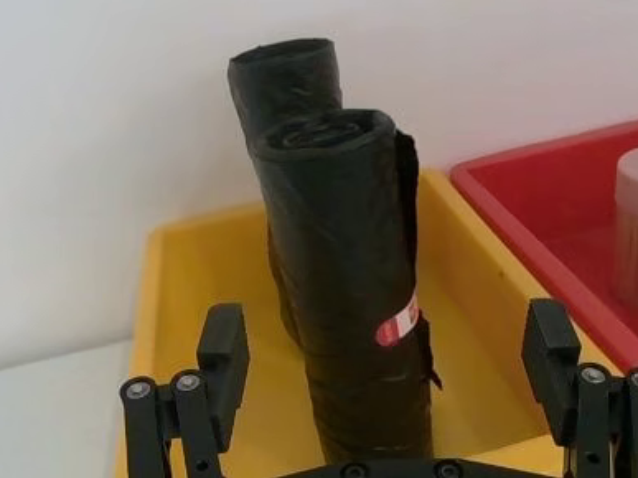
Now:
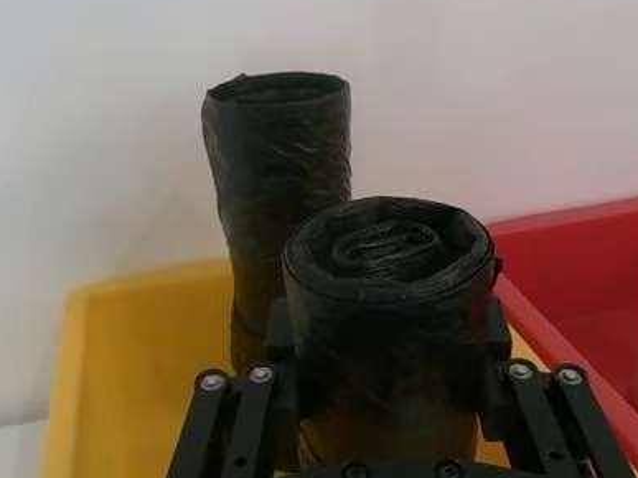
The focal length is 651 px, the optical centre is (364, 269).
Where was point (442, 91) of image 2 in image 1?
[427, 45]
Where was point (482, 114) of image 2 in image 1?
[463, 61]
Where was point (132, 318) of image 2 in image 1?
[199, 250]
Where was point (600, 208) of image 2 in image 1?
[583, 135]
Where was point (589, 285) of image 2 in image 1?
[580, 204]
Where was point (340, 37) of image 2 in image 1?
[338, 9]
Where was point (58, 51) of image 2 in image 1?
[129, 43]
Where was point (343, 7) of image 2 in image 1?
out of view
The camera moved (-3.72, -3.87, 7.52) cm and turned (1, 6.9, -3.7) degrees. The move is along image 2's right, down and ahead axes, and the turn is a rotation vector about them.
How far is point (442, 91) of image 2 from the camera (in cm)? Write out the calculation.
In image 1: (427, 45)
Lens distortion: small
Corrected for the turn = (427, 45) rotated by (-1, -6.9, 3.7) degrees = (362, 61)
Parallax in x = 362 - 442 = -80 px
Pixels from centre = 362 - 364 = -2 px
Depth = (focal length * move right - pixels from centre * move ahead) / parallax = (651 * (-3.72) - (-2) * 7.52) / (-80) = (-2421.72 - (-15.04)) / (-80) = -2406.68 / (-80) = 30.1 cm
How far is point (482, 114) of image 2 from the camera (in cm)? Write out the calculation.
In image 1: (463, 61)
Lens distortion: small
Corrected for the turn = (463, 61) rotated by (-1, -6.9, 3.7) degrees = (396, 80)
Parallax in x = 396 - 482 = -86 px
Pixels from centre = 396 - 364 = 32 px
Depth = (focal length * move right - pixels from centre * move ahead) / parallax = (651 * (-3.72) - 32 * 7.52) / (-86) = (-2421.72 - 240.64) / (-86) = -2662.36 / (-86) = 31.0 cm
